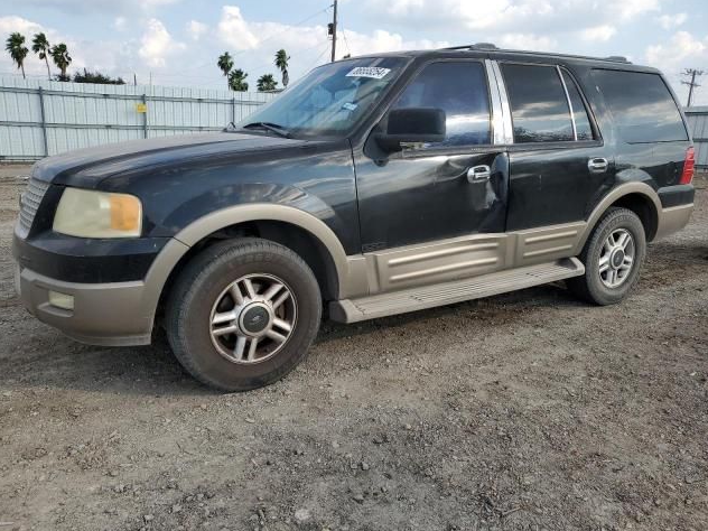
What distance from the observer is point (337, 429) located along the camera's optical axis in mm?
2982

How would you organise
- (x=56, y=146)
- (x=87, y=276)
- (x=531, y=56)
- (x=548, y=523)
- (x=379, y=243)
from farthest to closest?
1. (x=56, y=146)
2. (x=531, y=56)
3. (x=379, y=243)
4. (x=87, y=276)
5. (x=548, y=523)

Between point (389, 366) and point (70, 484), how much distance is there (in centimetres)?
191

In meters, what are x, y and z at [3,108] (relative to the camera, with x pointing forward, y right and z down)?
(20.51, -12.06, -5.42)

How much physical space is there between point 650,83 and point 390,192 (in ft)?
10.0

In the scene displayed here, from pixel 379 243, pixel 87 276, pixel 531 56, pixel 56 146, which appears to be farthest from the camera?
pixel 56 146

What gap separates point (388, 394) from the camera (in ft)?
11.1

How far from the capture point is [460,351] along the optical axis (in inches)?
158

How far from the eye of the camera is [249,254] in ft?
10.5

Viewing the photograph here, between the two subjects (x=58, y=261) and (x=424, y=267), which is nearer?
(x=58, y=261)

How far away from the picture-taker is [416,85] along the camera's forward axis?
382cm

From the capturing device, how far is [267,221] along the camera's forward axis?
11.2ft

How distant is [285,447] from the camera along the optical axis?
9.25 feet

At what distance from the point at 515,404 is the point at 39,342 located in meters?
3.11

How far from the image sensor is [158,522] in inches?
89.4

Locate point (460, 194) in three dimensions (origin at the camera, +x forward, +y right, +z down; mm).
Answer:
(3916, 703, -467)

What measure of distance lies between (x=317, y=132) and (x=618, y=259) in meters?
2.88

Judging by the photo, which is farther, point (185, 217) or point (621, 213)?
point (621, 213)

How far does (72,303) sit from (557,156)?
339cm

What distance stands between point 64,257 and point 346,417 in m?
1.62

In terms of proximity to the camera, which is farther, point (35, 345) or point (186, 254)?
point (35, 345)

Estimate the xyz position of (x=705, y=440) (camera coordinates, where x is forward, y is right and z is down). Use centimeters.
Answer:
(292, 172, 86)

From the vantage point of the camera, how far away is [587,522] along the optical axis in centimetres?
231
